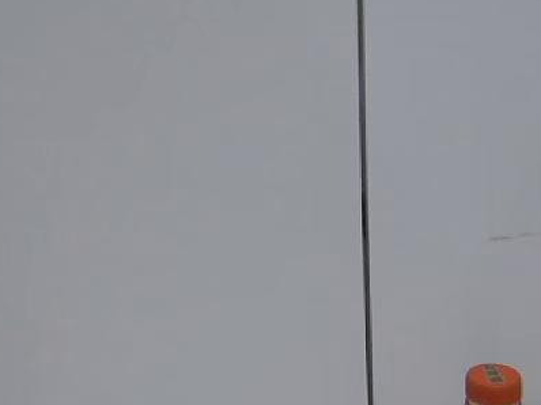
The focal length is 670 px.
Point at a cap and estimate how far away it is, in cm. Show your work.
Position in the image: (492, 385)
Edge pixels: (466, 385), (521, 385)
Size in pixels = 521 − 466 = 55 px
Real size ≈ 2.8 cm
Depth = focal length × real size ÷ size in pixels = 670 × 2.8 ÷ 55 = 34.1 cm
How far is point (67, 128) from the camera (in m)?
0.572
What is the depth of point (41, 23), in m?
0.545
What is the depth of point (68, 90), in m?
0.562
